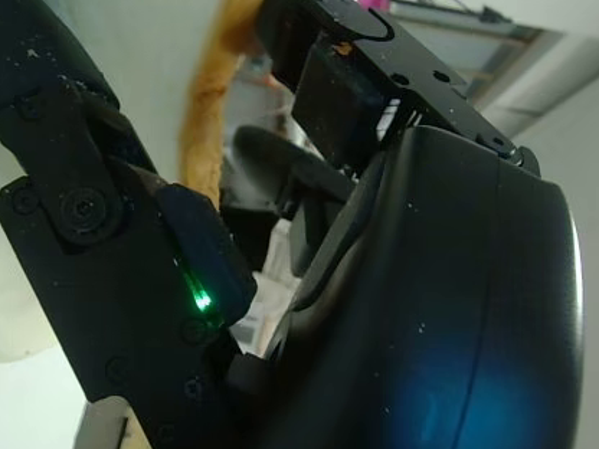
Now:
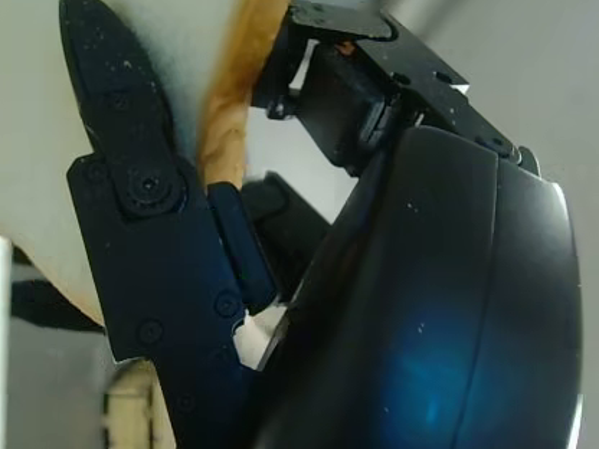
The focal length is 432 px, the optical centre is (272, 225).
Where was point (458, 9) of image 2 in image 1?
[580, 93]
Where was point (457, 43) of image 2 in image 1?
[571, 127]
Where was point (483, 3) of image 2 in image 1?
out of view
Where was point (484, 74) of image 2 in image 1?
[595, 165]
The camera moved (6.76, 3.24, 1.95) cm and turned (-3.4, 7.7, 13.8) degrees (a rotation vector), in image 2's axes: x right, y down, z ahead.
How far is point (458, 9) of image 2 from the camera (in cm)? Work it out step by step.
In image 1: (580, 93)
Lens distortion: small
Without the rotation = (580, 93) rotated by (3.4, -7.7, -13.8) degrees = (466, 16)
Disparity in x = 466 - 458 = 8 px, too small to triangulate
Depth by eye ~ 294.0 cm
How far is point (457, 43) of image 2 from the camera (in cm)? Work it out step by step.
In image 1: (571, 127)
Lens distortion: small
Without the rotation = (571, 127) rotated by (3.4, -7.7, -13.8) degrees = (465, 50)
Disparity in x = 465 - 457 = 8 px, too small to triangulate
Depth by eye ~ 291.3 cm
